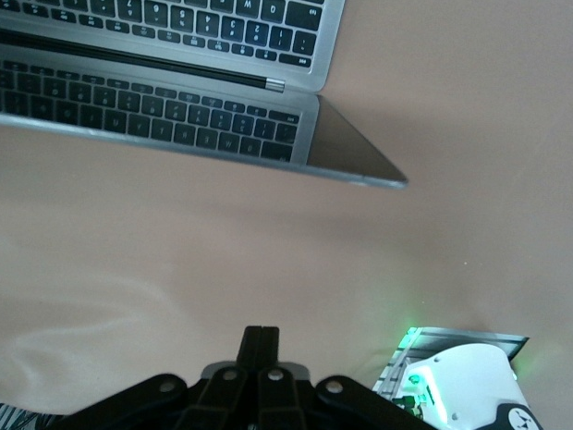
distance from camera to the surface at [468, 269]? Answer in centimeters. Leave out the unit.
44
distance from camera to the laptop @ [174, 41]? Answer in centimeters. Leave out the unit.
27
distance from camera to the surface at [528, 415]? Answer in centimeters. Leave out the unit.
45
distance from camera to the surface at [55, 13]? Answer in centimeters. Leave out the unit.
26
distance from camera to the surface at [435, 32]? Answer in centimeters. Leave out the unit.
29
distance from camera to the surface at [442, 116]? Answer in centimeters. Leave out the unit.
33
